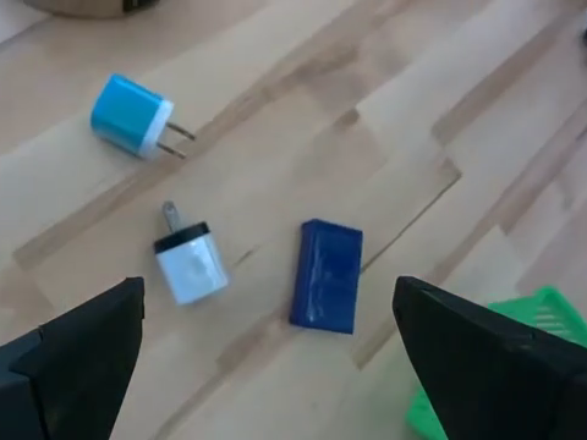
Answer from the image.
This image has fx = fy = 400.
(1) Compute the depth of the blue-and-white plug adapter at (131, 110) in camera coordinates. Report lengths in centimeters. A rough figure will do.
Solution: 19 cm.
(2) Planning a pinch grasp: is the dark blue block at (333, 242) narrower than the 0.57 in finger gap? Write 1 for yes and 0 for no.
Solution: 0
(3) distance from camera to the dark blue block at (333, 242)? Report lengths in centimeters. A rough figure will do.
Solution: About 23 cm.
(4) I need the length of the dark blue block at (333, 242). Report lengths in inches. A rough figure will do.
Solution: Roughly 2 in.
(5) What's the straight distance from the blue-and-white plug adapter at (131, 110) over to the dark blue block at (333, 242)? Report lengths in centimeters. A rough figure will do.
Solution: Best guess: 13 cm.
